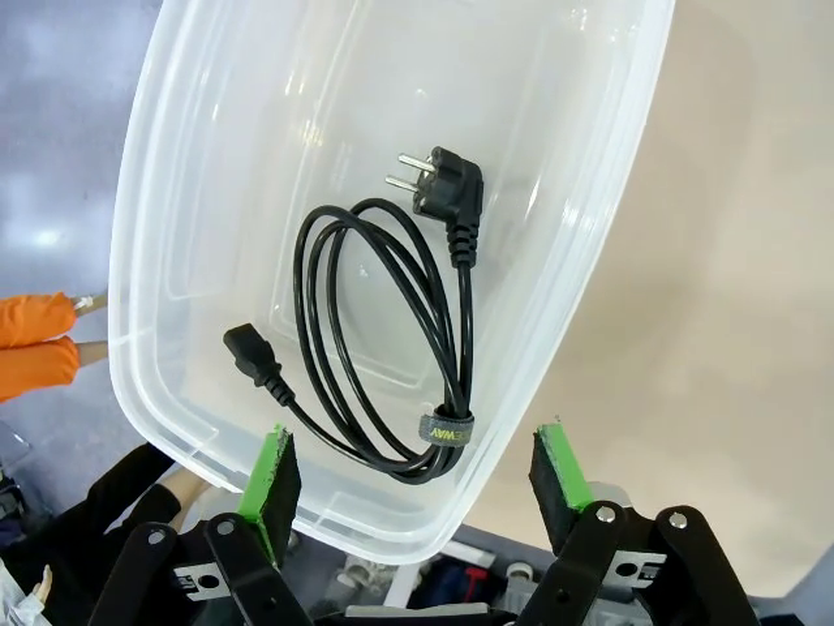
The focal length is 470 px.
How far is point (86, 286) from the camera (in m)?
1.55
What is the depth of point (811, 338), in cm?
23.9
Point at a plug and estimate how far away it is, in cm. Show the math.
Position in the image: (447, 189)
Edges: (427, 217), (482, 174)
Apparent span = √((482 − 427)² + (217 − 174)²) = 70 px
Real span ≈ 3.4 cm
Depth = focal length × real span ÷ apparent span = 470 × 3.4 ÷ 70 = 22.8 cm
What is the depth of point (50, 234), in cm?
154.5
